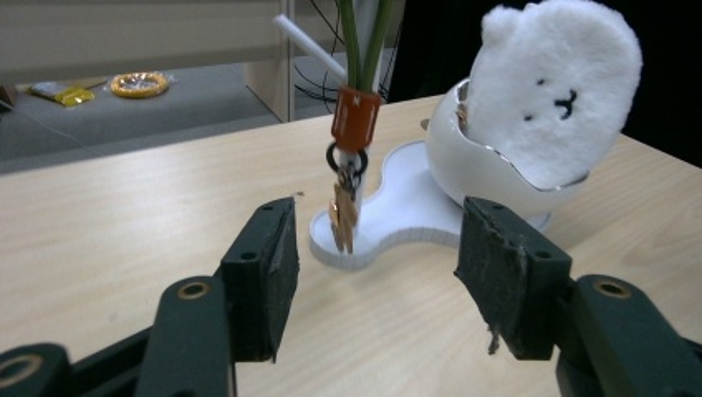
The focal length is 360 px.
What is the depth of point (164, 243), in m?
0.28
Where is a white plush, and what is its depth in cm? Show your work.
Position in the image: (557, 70)
Edge pixels: (470, 73), (629, 108)
Apparent size = √((629 - 470)² + (108 - 73)²) = 163 px
Actual size ≈ 12.3 cm
Distance from the camera = focal length · actual size / apparent size = 360 · 12.3 / 163 = 27.2 cm
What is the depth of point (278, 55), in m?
1.52
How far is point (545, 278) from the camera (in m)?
0.07
